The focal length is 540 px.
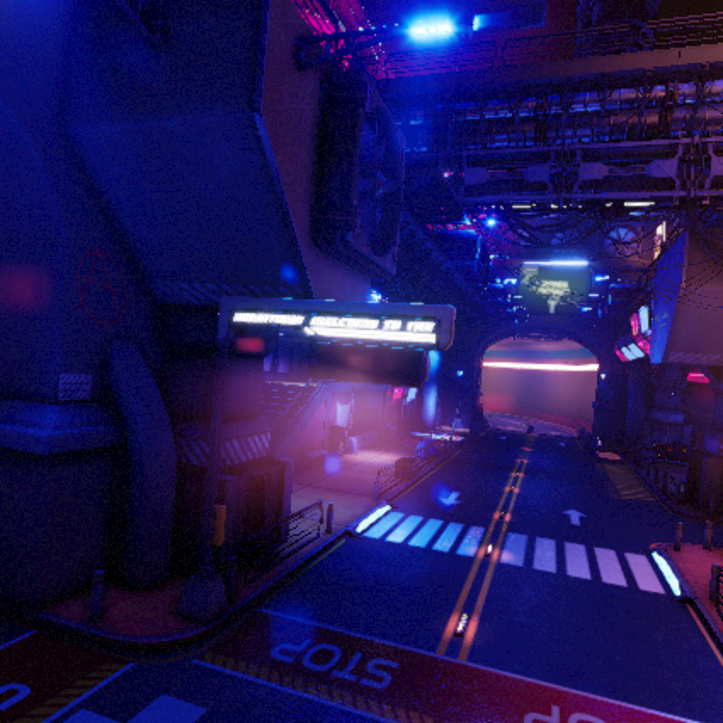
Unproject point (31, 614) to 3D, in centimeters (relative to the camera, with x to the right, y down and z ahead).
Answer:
(-715, 549, 1163)

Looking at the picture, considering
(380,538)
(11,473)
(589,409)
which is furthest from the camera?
(589,409)

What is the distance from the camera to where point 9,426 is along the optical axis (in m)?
12.0

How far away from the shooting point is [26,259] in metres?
12.8

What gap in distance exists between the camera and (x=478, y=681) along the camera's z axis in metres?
10.9

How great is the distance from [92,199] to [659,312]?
29.0 metres

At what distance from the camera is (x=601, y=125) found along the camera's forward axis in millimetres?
23896

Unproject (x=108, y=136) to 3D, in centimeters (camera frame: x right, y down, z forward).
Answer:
(-556, -492, 1193)

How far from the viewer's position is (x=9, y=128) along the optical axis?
37.2 ft

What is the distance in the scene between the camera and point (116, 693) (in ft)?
31.2

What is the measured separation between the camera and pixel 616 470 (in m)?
39.8

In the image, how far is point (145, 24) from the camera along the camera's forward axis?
11472mm

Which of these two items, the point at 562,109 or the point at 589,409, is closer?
the point at 562,109

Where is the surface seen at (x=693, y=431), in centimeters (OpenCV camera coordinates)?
(3285, 693, 5426)

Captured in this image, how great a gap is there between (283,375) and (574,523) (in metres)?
25.2

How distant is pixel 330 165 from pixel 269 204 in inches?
78.4

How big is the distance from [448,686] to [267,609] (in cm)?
476

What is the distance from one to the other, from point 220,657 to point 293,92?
1180 centimetres

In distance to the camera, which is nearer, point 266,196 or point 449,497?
point 266,196

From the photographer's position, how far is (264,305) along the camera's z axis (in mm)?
12010

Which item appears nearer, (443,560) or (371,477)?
(443,560)

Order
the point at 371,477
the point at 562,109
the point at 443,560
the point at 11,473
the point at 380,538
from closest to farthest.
the point at 11,473 < the point at 443,560 < the point at 380,538 < the point at 562,109 < the point at 371,477

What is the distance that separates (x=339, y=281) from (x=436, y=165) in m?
14.6
